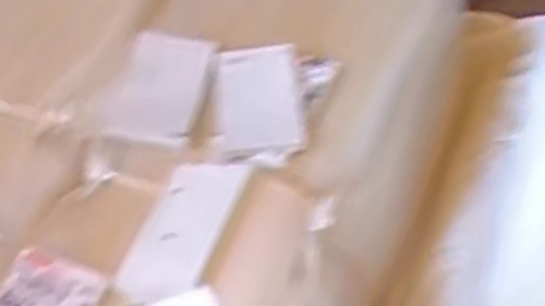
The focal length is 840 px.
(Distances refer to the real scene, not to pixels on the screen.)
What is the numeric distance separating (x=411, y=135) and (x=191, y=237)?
0.241m

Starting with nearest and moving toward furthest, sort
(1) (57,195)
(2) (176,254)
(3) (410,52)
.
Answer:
(2) (176,254)
(1) (57,195)
(3) (410,52)

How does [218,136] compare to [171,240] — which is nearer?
[171,240]

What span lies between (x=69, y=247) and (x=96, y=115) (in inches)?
6.08

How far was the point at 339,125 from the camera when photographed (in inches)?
30.28

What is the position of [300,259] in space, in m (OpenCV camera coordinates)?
(0.022, 0.086, 0.675)

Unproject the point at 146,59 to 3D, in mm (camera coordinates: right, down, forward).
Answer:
(-122, -91, 819)

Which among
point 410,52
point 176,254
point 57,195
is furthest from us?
point 410,52

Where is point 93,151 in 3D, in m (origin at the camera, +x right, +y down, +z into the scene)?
(-0.163, -0.001, 0.763)

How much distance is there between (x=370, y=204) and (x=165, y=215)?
0.176m

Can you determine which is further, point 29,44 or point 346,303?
point 29,44

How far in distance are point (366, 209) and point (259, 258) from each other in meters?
0.109

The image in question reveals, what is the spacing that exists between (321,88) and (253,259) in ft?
0.655

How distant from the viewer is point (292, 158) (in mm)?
746

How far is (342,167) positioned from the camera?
2.435 ft

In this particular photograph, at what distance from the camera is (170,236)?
2.192ft

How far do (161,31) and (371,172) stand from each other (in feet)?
0.848

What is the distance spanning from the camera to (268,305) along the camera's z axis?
25.55 inches

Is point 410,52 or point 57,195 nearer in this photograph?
point 57,195

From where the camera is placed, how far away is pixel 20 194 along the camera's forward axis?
728mm

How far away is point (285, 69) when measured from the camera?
814 millimetres

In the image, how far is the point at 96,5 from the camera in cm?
85.9

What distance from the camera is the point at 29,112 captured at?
784 millimetres
